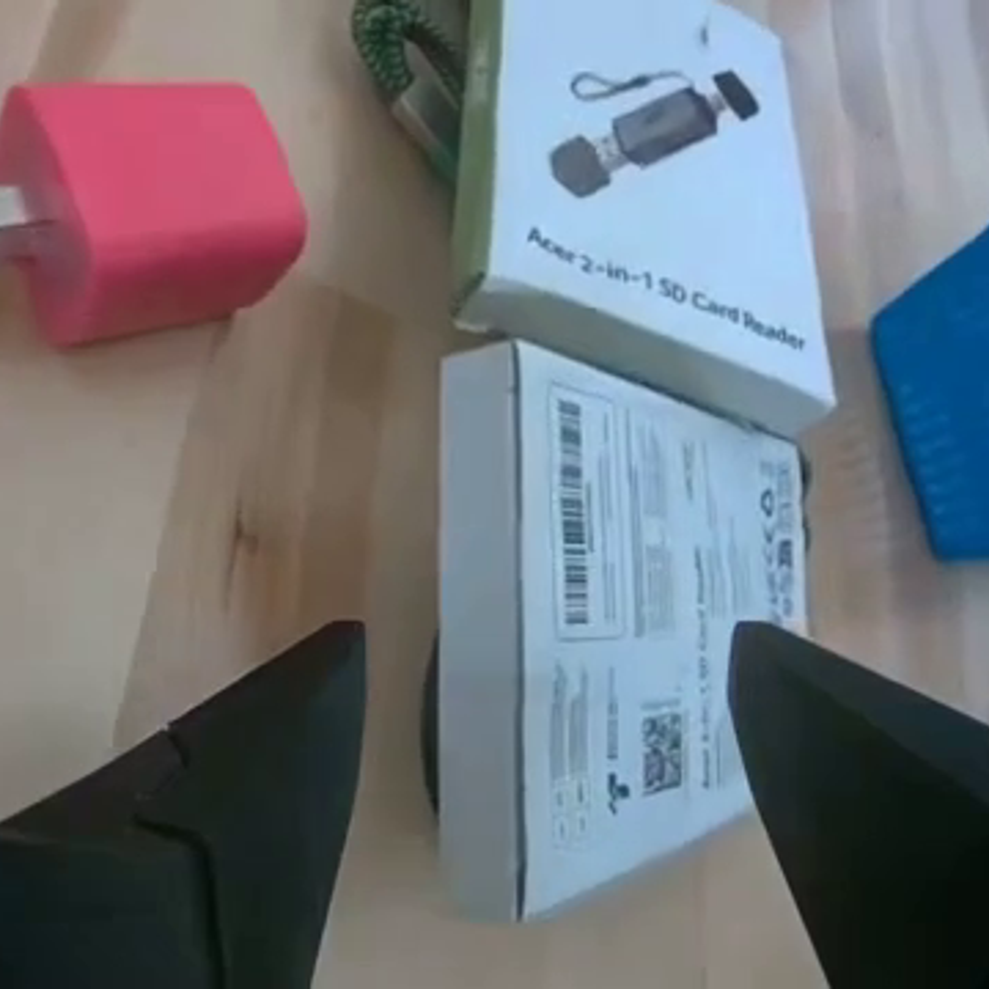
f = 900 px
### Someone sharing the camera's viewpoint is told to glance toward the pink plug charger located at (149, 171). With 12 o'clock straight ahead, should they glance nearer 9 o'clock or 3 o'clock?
9 o'clock.

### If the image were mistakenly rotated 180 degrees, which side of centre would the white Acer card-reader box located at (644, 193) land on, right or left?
Left.

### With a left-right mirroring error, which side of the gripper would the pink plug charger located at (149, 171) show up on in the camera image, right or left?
Right.

